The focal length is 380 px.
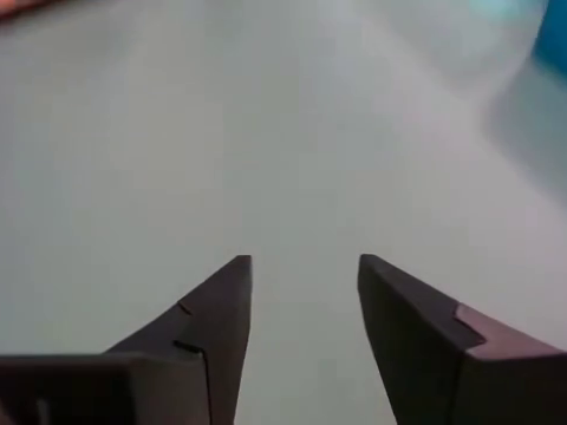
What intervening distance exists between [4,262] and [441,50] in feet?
1.35

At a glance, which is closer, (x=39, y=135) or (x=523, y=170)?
(x=523, y=170)

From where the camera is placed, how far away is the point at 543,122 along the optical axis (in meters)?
0.30

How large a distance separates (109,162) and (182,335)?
0.31 m

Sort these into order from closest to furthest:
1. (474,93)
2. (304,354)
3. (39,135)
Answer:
1. (304,354)
2. (474,93)
3. (39,135)

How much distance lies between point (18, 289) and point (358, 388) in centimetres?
25.3

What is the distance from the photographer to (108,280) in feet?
0.91

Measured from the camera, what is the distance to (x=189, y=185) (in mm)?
310

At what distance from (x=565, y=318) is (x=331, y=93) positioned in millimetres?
238

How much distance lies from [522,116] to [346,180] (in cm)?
15.1

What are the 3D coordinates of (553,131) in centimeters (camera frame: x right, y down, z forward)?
(20.6, -6.2, 29.7)

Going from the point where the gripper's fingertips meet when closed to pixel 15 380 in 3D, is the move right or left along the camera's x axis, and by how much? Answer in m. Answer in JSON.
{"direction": "left", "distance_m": 0.032}

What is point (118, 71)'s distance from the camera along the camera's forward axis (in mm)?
394

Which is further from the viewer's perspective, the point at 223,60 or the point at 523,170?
the point at 223,60

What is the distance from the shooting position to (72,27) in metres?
0.44

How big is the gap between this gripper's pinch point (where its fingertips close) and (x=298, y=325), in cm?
14.7

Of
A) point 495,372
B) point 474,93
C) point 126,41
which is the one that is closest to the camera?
point 495,372

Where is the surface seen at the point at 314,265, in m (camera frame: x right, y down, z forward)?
(0.021, 0.036, 0.265)

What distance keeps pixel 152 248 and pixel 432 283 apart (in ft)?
0.65

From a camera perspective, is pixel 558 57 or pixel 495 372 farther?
pixel 558 57

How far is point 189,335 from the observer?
0.06 metres

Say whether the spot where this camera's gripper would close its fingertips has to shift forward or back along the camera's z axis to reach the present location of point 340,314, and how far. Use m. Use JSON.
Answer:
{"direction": "forward", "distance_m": 0.137}

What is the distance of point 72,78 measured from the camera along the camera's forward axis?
0.40 meters

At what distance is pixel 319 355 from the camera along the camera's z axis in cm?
23.6

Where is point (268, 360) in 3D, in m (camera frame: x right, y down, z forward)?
(-0.009, 0.092, 0.238)

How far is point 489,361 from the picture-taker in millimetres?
56

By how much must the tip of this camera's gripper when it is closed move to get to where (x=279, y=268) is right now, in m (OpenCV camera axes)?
(-0.012, 0.019, 0.158)
